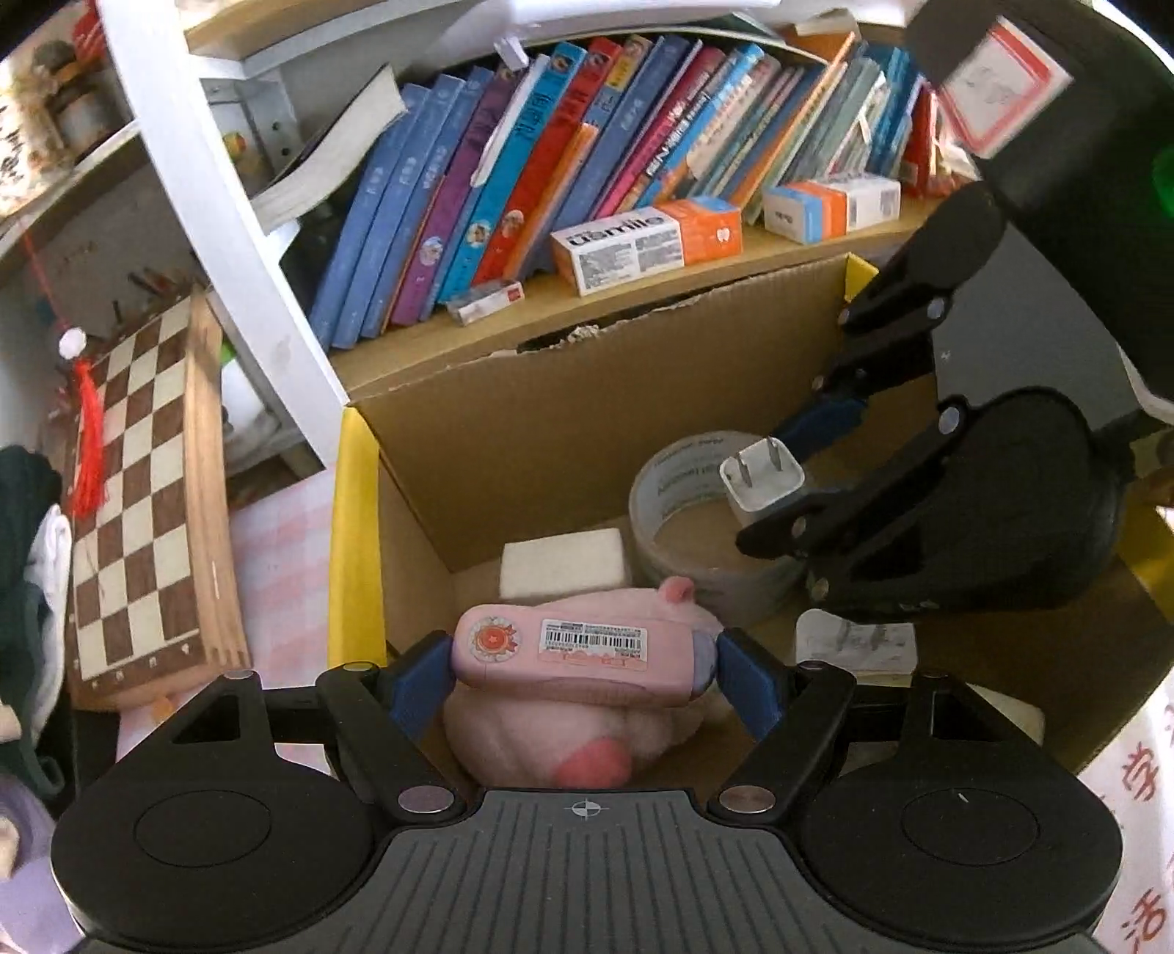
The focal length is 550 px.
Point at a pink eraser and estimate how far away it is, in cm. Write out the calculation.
Location: (593, 657)
Endpoints: (454, 636), (714, 663)
Span in the image = √((714 − 454)² + (663 − 636)²) = 261 px
Real span ≈ 7.0 cm
Depth = focal length × real span ÷ span in the image = 550 × 7.0 ÷ 261 = 14.8 cm
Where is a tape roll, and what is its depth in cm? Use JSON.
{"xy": [679, 478], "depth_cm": 26.5}
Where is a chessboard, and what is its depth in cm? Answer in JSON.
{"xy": [152, 624], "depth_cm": 23.1}
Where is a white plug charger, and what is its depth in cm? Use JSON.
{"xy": [764, 475], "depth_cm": 19.1}
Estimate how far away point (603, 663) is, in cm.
13.7
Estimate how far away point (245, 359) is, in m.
0.37
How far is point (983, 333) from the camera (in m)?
0.10
